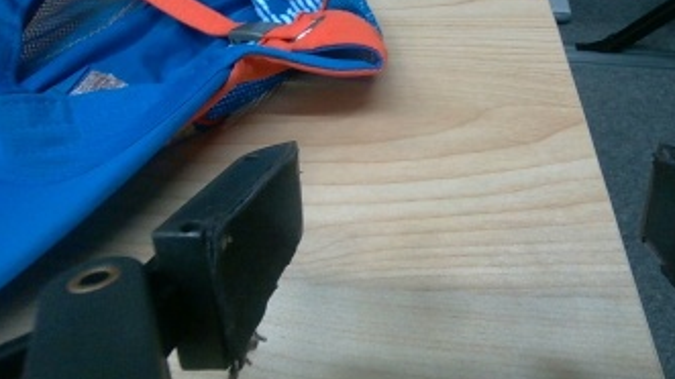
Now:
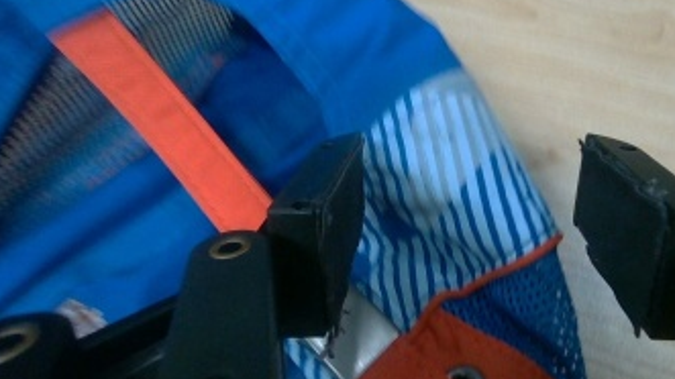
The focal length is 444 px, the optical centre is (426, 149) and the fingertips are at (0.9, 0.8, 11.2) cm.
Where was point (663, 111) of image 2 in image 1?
out of view
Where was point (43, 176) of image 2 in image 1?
[58, 38]
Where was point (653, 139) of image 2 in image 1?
out of view
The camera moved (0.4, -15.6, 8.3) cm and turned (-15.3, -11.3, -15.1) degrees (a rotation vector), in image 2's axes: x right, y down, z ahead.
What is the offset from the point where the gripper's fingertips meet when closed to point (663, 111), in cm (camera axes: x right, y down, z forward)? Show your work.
In image 1: out of view, so can't triangulate
Estimated depth ≈ 15.0 cm
Right of the camera = (x - centre x) × depth / focal length = (663 - 426) × 15.0 / 444 = 8.0 cm
Down from the camera = (y - centre y) × depth / focal length = (111 - 149) × 15.0 / 444 = -1.3 cm
From the fingertips = (right, down, depth) - fingertips = (8.0, -1.3, 15.0) - (0.9, 0.8, 11.2) = (7.1, -2.1, 3.8) cm
Would closing now pinch that exact spot? no
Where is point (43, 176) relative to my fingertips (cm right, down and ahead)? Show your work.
In image 1: (58, 38)
Lens distortion: small
With the camera's turn undone = (58, 38) rotated by (15.3, 11.3, 15.1) degrees = (204, -160)
Disparity in y = -160 - 176 = -336 px
Pixels from centre = -160 - 149 = -309 px
Depth = (focal length × move down - pixels from centre × move ahead) / disparity = (444 × (-15.6) - (-309) × 8.3) / (-336) = (-6926.4 - (-2564.7)) / (-336) = -4361.7 / (-336) = 13.0 cm
Right of the camera = (x - centre x) × depth / focal length = (43 - 426) × 13.0 / 444 = -11.2 cm
Down from the camera = (y - centre y) × depth / focal length = (176 - 149) × 13.0 / 444 = 0.8 cm
From the fingertips = (right, down, depth) - fingertips = (-11.2, 0.8, 13.0) - (0.9, 0.8, 11.2) = (-12.1, 0.0, 1.8) cm
Would closing now pinch that exact spot? no
